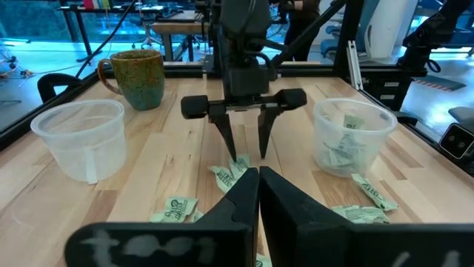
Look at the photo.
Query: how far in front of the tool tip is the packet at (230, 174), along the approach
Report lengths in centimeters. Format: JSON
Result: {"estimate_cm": 21.3}
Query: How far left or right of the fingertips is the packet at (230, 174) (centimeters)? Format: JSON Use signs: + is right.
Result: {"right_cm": -2.2}
